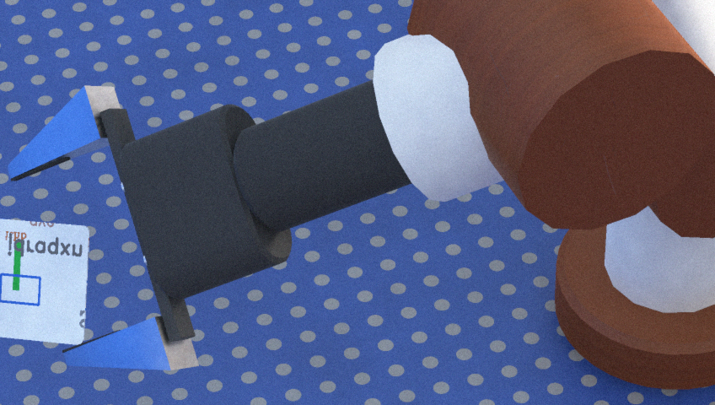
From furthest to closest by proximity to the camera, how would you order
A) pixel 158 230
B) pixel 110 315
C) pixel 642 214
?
1. pixel 110 315
2. pixel 642 214
3. pixel 158 230

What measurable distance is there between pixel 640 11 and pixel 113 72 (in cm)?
57.8

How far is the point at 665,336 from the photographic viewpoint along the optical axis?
1439 mm

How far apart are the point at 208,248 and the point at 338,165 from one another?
7.3 cm

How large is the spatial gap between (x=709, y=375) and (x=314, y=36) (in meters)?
0.354

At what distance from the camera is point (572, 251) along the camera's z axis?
1483 millimetres

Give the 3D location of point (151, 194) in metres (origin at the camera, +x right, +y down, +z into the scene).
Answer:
(-0.090, -0.004, 1.222)

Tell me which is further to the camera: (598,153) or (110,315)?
(110,315)

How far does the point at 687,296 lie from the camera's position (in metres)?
1.442

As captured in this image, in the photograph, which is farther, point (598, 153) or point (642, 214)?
point (642, 214)

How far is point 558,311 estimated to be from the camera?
4.874ft

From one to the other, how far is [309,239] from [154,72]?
167 millimetres

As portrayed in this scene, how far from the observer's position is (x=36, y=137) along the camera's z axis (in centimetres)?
125.9

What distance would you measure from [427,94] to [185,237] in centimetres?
13.6

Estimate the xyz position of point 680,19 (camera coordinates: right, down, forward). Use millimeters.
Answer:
(151, -85, 1298)

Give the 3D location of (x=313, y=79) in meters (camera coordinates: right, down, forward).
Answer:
(-0.026, -0.072, 1.636)

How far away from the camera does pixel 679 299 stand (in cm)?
144.4

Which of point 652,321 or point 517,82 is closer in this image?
point 517,82

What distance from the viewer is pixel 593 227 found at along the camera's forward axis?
1.159m

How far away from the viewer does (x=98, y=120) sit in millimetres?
1242

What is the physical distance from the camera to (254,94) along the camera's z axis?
1628 mm

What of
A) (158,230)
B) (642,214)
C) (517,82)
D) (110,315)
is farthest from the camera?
(110,315)

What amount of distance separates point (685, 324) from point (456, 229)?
16.1 cm
